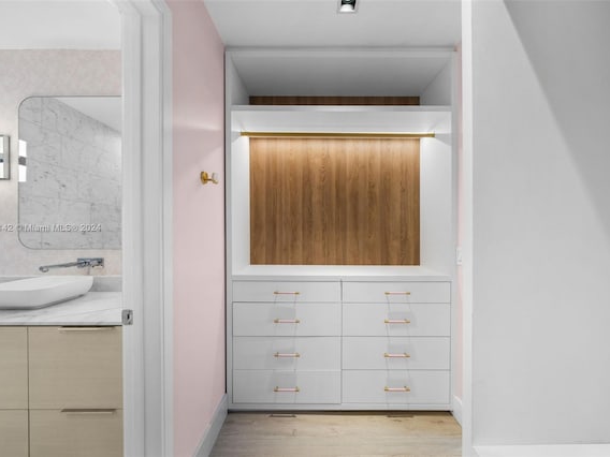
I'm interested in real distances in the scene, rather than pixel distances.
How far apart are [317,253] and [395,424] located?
4.65 feet

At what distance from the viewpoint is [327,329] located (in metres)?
2.68

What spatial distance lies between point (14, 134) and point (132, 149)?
146 centimetres

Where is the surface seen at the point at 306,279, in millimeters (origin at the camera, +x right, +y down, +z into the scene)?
(11, 344, 2687)

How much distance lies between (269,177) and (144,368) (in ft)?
6.86

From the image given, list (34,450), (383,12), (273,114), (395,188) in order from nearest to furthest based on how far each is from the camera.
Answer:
(34,450)
(383,12)
(273,114)
(395,188)

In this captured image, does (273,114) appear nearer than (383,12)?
No

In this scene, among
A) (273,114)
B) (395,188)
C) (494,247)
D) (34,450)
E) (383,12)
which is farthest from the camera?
(395,188)

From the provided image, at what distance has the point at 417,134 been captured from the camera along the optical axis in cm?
305

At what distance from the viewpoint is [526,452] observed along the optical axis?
0.67m

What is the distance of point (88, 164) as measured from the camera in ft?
8.21

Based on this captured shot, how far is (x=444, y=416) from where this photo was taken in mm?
2626

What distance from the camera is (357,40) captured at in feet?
8.24

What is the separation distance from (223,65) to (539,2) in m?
2.26

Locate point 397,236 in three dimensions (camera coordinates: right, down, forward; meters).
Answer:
(0.78, 0.07, 3.36)

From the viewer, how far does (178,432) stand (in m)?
1.74

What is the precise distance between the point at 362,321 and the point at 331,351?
0.29m

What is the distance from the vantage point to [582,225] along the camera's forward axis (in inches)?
27.3

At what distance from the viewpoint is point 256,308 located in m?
2.68

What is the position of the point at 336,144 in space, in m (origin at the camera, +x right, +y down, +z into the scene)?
(0.27, -0.71, 3.36)

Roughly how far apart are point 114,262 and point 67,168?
645 millimetres

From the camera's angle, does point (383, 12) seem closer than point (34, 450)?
No

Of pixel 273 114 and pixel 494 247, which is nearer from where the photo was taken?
pixel 494 247
